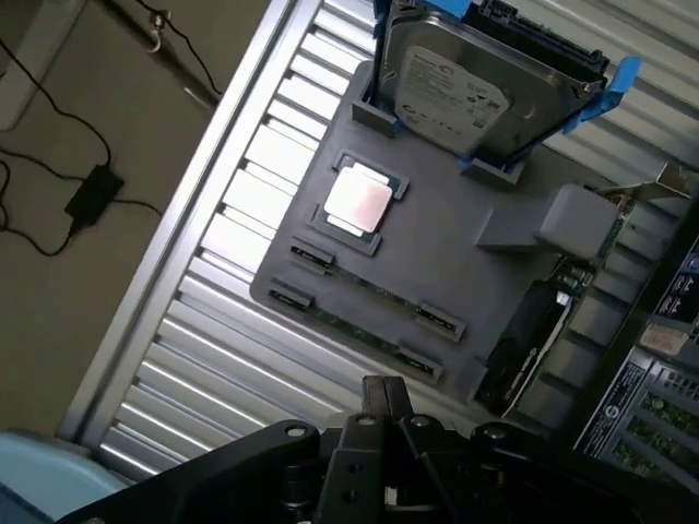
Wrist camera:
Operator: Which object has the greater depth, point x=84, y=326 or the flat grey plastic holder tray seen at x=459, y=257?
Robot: I'd go with point x=84, y=326.
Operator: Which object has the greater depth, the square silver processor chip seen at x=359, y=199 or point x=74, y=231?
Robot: I'd go with point x=74, y=231.
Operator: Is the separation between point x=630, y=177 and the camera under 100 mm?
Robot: no
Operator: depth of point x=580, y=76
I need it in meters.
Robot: Roughly 0.182 m.
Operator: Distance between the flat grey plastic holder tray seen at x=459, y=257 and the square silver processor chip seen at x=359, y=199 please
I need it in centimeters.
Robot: 8.9 cm
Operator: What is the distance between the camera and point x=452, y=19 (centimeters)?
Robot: It's about 17.8 cm away.
